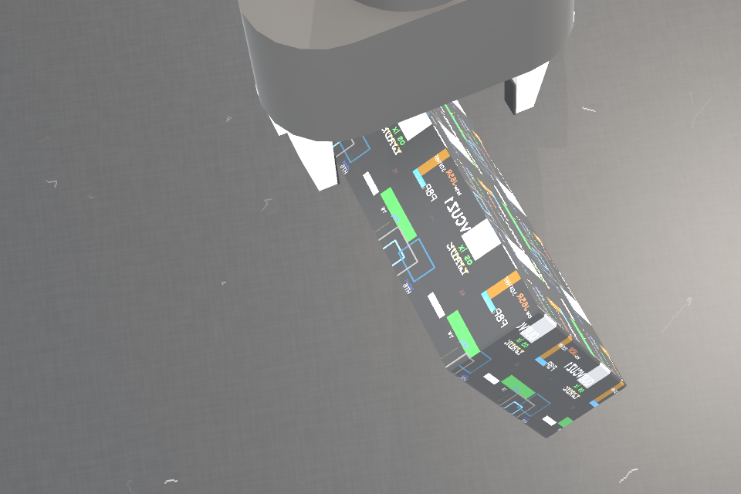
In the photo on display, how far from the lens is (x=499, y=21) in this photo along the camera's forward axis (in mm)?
520

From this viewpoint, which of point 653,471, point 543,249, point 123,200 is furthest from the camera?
point 123,200

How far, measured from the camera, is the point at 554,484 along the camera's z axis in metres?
0.747

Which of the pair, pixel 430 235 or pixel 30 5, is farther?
pixel 30 5

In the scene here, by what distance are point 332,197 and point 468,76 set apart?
272mm

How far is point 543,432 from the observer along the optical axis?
23.66 inches

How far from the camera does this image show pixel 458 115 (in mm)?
651

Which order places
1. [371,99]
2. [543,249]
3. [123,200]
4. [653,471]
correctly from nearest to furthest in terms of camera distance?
[371,99], [543,249], [653,471], [123,200]

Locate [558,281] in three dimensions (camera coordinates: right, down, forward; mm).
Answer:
(70, 13, 609)

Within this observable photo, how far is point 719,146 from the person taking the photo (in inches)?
31.88

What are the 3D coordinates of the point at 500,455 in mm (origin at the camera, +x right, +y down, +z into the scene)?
(60, 96, 752)

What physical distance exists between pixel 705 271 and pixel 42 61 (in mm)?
346

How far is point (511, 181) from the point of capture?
803mm

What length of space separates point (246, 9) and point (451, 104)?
16.1 cm

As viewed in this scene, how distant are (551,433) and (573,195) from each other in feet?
0.721

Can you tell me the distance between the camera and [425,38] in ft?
1.678

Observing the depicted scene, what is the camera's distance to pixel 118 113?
0.819 m

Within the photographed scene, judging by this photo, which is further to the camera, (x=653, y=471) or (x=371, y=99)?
(x=653, y=471)

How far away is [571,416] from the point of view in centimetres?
60.0

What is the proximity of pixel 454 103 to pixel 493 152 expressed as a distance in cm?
15.1

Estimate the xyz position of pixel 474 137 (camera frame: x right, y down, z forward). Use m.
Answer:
(0.041, -0.043, 0.651)

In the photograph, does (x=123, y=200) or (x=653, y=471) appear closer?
(x=653, y=471)

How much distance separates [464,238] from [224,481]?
24.9 cm
